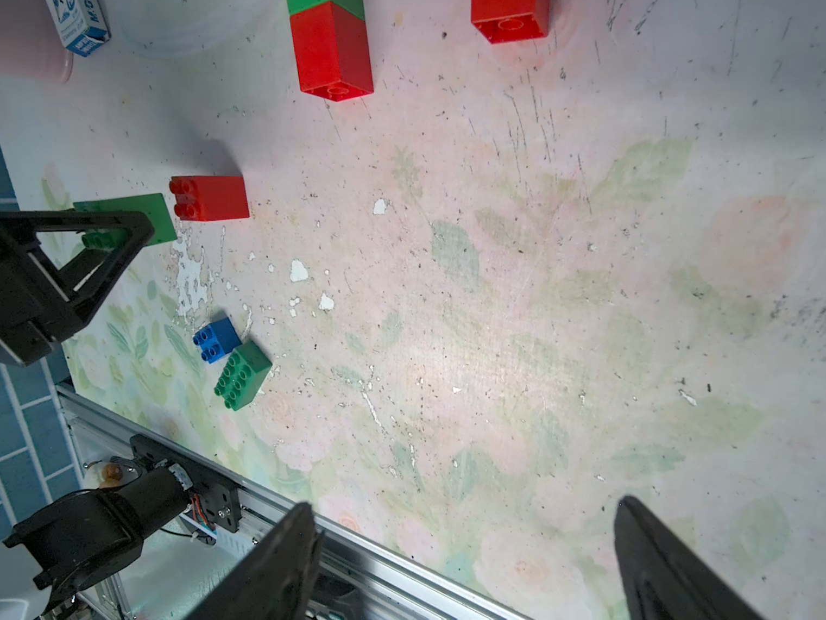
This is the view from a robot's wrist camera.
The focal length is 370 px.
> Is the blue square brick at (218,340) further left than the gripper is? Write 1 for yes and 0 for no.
1
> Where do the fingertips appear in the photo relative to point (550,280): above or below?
below
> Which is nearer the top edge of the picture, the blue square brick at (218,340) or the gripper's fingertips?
the blue square brick at (218,340)
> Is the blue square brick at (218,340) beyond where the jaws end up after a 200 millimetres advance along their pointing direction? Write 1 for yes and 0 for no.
1
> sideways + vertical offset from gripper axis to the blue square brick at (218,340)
232 millimetres to the left / 98 millimetres down
